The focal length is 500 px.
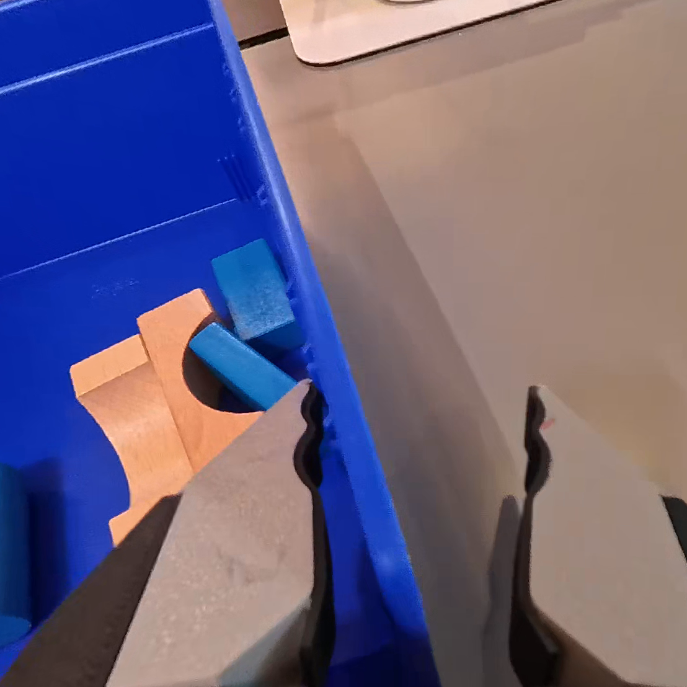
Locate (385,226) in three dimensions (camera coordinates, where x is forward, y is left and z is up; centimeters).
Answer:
(27.6, -2.6, 5.9)

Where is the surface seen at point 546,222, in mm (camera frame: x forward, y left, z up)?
(247, -103, 59)

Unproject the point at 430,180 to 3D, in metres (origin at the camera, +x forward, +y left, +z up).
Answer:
(0.290, -0.052, 0.087)

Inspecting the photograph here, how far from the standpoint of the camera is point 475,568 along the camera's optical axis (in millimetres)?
152

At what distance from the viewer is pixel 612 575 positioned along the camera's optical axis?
0.07 meters

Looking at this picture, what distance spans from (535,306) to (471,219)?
0.222ft

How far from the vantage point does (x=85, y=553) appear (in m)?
0.19

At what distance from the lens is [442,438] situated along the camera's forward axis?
18.8cm

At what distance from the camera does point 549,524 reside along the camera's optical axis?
77 millimetres

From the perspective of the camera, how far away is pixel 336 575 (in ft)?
0.53

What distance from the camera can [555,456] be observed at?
3.65 inches

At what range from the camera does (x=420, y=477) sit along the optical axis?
0.18 m

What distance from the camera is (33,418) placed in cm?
24.3
